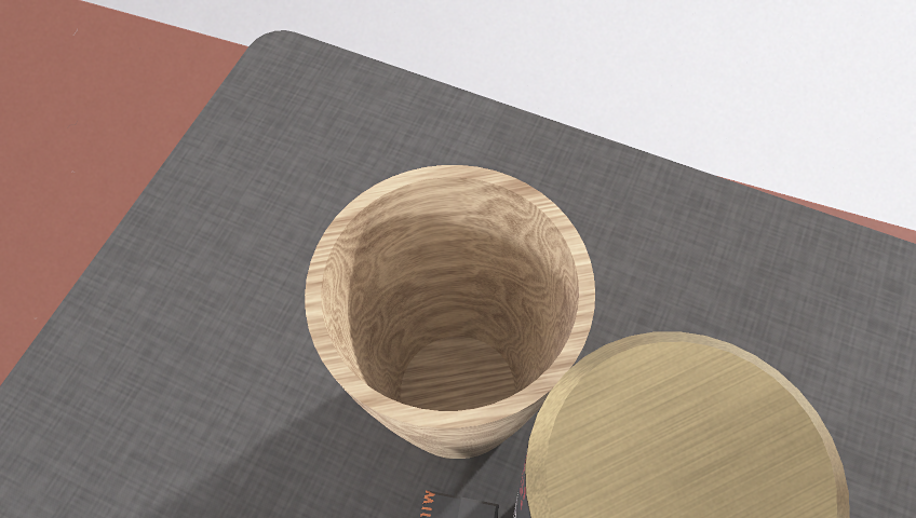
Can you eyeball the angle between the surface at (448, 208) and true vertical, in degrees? 7°
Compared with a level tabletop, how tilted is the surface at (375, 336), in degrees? 80°
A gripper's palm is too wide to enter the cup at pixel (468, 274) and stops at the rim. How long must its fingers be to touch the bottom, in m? 0.088 metres
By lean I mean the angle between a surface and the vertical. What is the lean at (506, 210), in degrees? 5°
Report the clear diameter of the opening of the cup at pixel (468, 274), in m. 0.069 metres
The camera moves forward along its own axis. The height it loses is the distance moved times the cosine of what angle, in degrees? 27°
